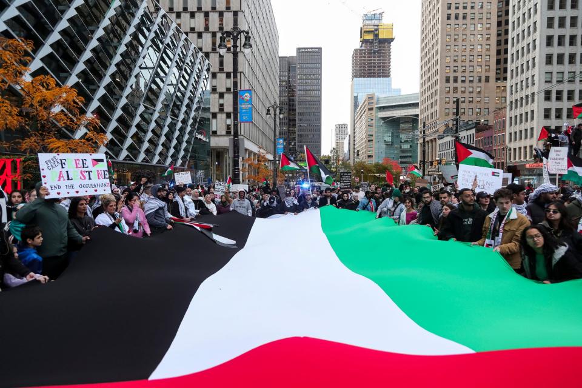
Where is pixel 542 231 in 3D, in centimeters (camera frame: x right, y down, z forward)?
(313, 47, 530)

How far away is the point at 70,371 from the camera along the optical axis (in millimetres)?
3594

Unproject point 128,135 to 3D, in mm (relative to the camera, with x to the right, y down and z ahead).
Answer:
(-18367, -6601, 47969)

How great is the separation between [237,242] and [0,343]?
20.9 ft

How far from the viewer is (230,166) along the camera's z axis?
78.7 meters

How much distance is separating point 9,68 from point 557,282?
755 inches

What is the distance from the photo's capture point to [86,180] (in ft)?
27.2

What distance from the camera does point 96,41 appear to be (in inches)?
1563

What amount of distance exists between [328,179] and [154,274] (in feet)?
43.8

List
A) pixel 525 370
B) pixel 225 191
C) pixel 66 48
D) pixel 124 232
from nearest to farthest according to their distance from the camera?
pixel 525 370 → pixel 124 232 → pixel 225 191 → pixel 66 48

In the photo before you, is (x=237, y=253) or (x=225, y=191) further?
(x=225, y=191)

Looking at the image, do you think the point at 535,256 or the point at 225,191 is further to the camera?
the point at 225,191

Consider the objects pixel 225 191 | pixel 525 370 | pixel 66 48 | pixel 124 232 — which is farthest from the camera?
pixel 66 48

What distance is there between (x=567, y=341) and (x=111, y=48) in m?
47.2

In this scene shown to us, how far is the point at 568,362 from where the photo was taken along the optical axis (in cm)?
334

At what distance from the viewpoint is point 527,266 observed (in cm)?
560

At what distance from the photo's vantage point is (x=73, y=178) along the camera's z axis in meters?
7.91

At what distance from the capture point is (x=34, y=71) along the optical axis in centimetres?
3206

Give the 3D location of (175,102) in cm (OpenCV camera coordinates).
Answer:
(-1639, -1295, 6034)

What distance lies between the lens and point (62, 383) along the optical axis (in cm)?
344

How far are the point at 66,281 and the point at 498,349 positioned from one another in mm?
4854

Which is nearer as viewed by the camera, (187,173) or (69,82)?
(187,173)

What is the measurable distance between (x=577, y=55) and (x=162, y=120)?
68393mm
